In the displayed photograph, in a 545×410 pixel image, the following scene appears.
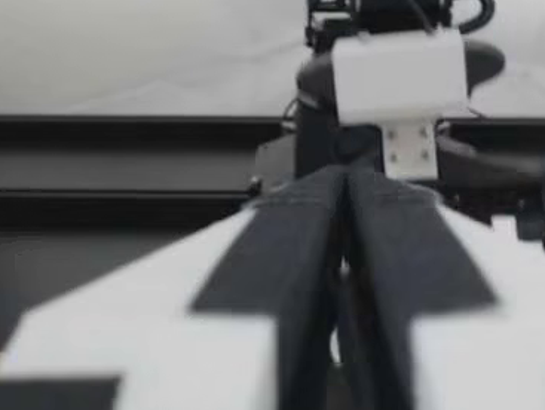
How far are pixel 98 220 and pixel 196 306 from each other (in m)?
0.692

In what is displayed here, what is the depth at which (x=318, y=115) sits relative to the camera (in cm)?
70.4

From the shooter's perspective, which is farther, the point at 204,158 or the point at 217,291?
the point at 204,158

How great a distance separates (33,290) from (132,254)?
0.245ft

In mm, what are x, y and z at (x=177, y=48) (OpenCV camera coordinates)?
(-87, -144, 874)

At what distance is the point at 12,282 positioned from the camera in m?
0.679

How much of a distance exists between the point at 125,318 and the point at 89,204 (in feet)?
2.267

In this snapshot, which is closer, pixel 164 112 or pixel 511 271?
pixel 511 271

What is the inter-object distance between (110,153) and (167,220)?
139 millimetres

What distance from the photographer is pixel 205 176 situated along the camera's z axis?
2.643 feet

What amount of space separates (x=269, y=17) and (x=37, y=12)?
20.7 cm

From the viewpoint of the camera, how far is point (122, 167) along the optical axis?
83.0 centimetres

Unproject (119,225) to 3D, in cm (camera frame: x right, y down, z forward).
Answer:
(-11.7, 1.5, 74.6)

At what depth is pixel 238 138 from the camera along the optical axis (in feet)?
2.854

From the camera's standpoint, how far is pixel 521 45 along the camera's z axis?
87.4cm

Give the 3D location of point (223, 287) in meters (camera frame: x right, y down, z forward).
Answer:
(-0.004, 0.006, 0.076)

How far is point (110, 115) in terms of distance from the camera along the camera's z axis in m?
0.890

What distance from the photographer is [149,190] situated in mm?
755

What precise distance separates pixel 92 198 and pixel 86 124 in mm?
151

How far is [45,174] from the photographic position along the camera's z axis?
0.825 m
